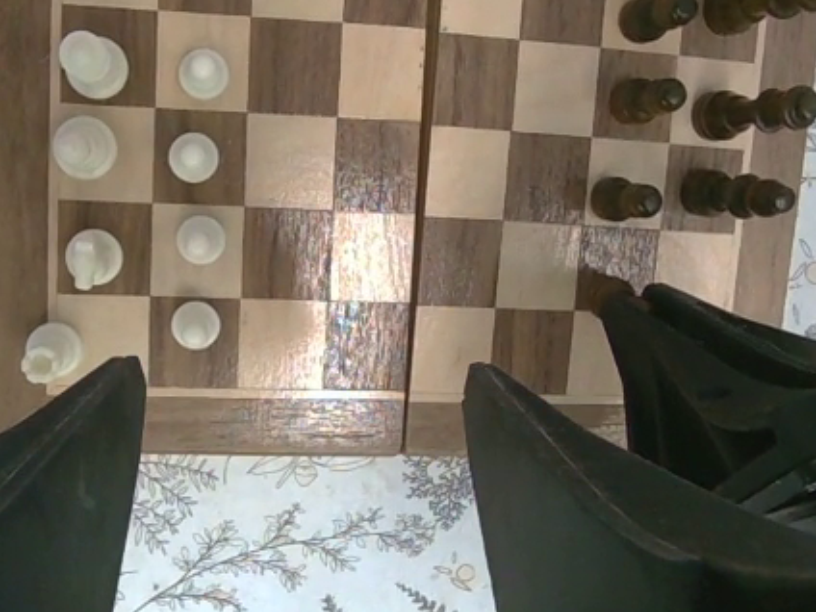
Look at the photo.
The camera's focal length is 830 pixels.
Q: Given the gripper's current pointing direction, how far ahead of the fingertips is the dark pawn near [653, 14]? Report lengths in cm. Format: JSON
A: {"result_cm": 15.5}
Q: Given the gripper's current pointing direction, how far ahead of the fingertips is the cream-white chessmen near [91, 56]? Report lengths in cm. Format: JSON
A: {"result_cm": 13.2}
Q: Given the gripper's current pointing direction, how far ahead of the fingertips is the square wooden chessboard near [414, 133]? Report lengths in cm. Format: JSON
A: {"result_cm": 13.4}
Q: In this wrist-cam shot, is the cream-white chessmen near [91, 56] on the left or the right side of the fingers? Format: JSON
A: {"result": "left"}
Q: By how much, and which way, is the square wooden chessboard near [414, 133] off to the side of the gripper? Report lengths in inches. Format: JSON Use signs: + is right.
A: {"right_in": 1.3}
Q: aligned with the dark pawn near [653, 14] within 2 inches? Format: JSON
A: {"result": false}
